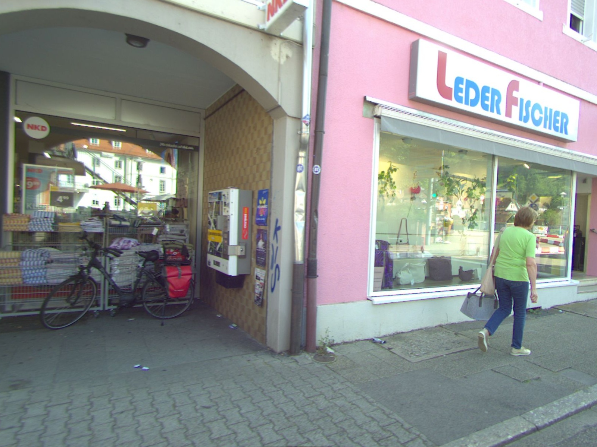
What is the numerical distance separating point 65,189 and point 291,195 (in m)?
3.81

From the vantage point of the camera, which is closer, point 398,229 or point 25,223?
point 25,223

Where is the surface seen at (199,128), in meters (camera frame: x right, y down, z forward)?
(-1.73, -1.59, 6.44)

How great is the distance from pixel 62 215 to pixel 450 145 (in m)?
5.92

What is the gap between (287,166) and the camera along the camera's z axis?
3.95 metres

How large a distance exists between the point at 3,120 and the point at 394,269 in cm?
597

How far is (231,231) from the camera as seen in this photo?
4.44 metres

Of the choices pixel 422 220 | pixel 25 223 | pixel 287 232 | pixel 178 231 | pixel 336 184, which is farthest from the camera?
pixel 422 220

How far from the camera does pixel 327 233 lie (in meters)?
4.27

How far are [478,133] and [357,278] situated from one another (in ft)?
9.19

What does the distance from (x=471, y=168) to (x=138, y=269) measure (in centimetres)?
622

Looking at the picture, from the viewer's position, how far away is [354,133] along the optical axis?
439 cm

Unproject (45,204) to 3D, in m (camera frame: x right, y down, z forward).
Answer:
(-3.73, -0.27, 5.45)

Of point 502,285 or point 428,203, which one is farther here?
point 428,203

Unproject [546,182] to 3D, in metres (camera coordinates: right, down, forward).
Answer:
(6.14, -0.98, 9.02)

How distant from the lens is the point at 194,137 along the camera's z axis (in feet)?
21.7

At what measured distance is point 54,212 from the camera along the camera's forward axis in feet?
18.2

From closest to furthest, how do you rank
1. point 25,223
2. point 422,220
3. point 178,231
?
point 25,223
point 178,231
point 422,220

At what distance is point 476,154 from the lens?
18.9ft

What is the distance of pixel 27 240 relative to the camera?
18.2 feet

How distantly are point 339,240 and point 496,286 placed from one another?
1.84 metres

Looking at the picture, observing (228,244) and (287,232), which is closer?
(287,232)

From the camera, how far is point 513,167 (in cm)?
787
